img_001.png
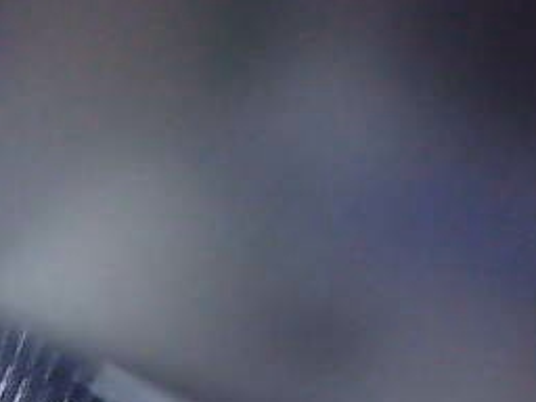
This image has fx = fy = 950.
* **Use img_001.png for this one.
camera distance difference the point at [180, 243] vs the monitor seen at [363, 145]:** 7.8cm
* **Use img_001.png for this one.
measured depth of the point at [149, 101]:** 42.6cm
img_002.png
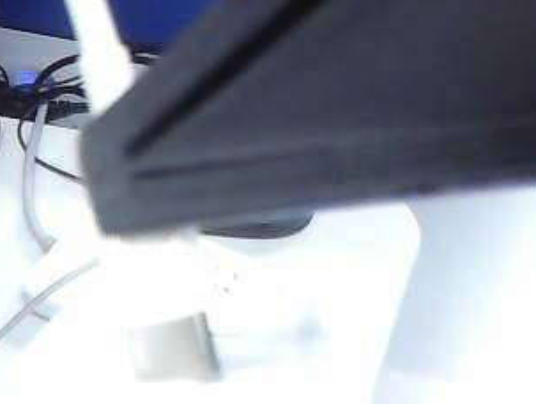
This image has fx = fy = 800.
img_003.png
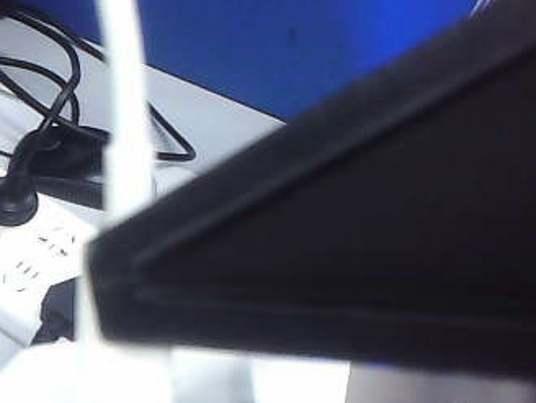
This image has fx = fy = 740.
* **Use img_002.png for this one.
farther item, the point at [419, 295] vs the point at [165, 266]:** the point at [419, 295]
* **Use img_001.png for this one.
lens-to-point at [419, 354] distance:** 43.6cm
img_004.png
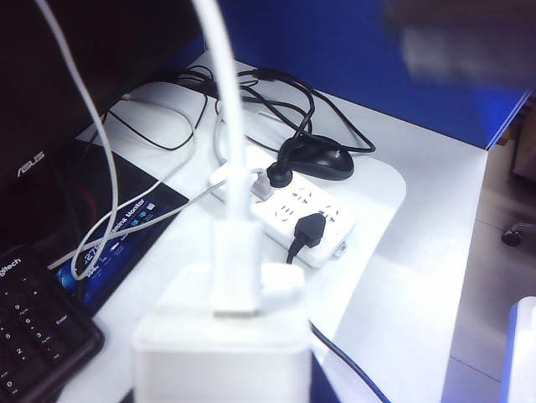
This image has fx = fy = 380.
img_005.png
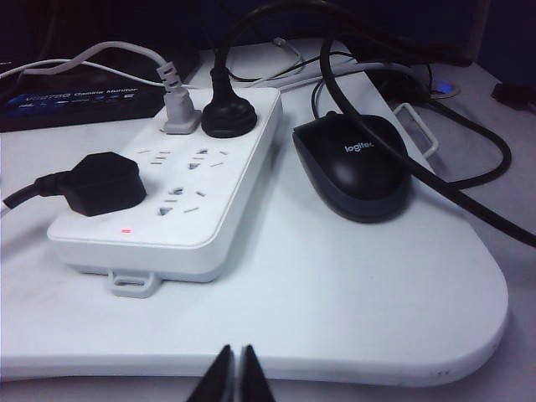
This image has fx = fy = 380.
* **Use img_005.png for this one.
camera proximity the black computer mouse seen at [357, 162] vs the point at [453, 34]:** the black computer mouse seen at [357, 162]
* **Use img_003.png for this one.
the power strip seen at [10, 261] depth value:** 46.5cm
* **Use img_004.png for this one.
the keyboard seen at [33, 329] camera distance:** 35.5cm
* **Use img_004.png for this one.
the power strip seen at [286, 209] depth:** 47.7cm
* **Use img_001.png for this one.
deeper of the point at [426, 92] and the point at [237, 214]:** the point at [237, 214]
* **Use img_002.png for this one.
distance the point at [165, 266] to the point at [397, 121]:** 2.8cm
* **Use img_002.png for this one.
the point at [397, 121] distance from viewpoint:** 6.8cm
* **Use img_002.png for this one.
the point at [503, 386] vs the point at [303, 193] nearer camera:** the point at [303, 193]
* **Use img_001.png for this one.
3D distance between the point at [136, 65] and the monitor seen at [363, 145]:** 10.6cm
